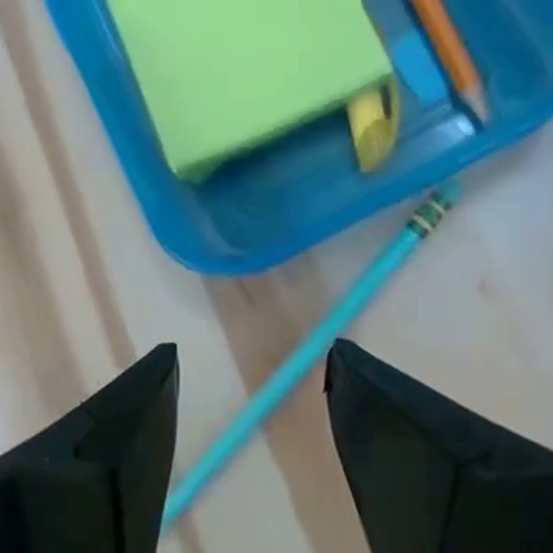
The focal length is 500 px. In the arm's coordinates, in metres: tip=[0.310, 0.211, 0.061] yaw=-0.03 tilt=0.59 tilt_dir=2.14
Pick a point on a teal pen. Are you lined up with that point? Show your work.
Teal pen: pixel (295, 369)
Where the gripper would land: (305, 354)
Gap right in the picture ≈ -0.003 m
Gap up in the picture ≈ -0.005 m
Picture right, in the arm's axes = (cos(yaw), sin(yaw)) = (cos(-0.03), sin(-0.03)) = (1.000, -0.030)
Picture up, in the arm's axes = (-sin(yaw), cos(yaw)) = (0.030, 1.000)
Move = gap right * picture right + gap up * picture up = -0.003 * (1.000, -0.030) + (-0.005) * (0.030, 1.000) = (-0.003, -0.005) m
Target = tip + move = (0.310, 0.211) + (-0.003, -0.005) = (0.307, 0.206) m
Length of the move = sqrt((-0.003)^2 + (-0.005)^2) = 0.006 m
Lined up (within 0.02 m)? 0.006 < 0.02, so yes
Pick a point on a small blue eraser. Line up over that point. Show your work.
Small blue eraser: pixel (413, 62)
Where the gripper would land: (305, 354)
Gap right in the picture ≈ 0.039 m
Gap up in the picture ≈ 0.097 m
Picture right, in the arm's axes = (cos(yaw), sin(yaw)) = (cos(-0.03), sin(-0.03)) = (1.000, -0.030)
Picture up, in the arm's axes = (-sin(yaw), cos(yaw)) = (0.030, 1.000)
Move = gap right * picture right + gap up * picture up = 0.039 * (1.000, -0.030) + 0.097 * (0.030, 1.000) = (0.042, 0.096) m
Target = tip + move = (0.310, 0.211) + (0.042, 0.096) = (0.352, 0.307) m
Length of the move = sqrt(0.042^2 + 0.096^2) = 0.105 m
Lined up before the move (within 0.02 m)? 0.105 >= 0.02, so no
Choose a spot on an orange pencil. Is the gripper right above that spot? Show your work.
Orange pencil: pixel (466, 76)
Where the gripper would land: (305, 354)
Gap right in the picture ≈ 0.054 m
Gap up in the picture ≈ 0.089 m
Picture right, in the arm's axes = (cos(yaw), sin(yaw)) = (cos(-0.03), sin(-0.03)) = (1.000, -0.030)
Picture up, in the arm's axes = (-sin(yaw), cos(yaw)) = (0.030, 1.000)
Move = gap right * picture right + gap up * picture up = 0.054 * (1.000, -0.030) + 0.089 * (0.030, 1.000) = (0.057, 0.087) m
Target = tip + move = (0.310, 0.211) + (0.057, 0.087) = (0.367, 0.298) m
Length of the move = sqrt(0.057^2 + 0.087^2) = 0.104 m
Lined up (within 0.02 m)? 0.104 >= 0.02, so no
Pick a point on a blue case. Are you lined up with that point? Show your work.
Blue case: pixel (284, 197)
Where the gripper would land: (305, 354)
Gap right in the picture ≈ -0.005 m
Gap up in the picture ≈ 0.054 m
Picture right, in the arm's axes = (cos(yaw), sin(yaw)) = (cos(-0.03), sin(-0.03)) = (1.000, -0.030)
Picture up, in the arm's axes = (-sin(yaw), cos(yaw)) = (0.030, 1.000)
Move = gap right * picture right + gap up * picture up = -0.005 * (1.000, -0.030) + 0.054 * (0.030, 1.000) = (-0.003, 0.054) m
Target = tip + move = (0.310, 0.211) + (-0.003, 0.054) = (0.307, 0.265) m
Length of the move = sqrt((-0.003)^2 + 0.054^2) = 0.054 m
Lined up (within 0.02 m)? 0.054 >= 0.02, so no
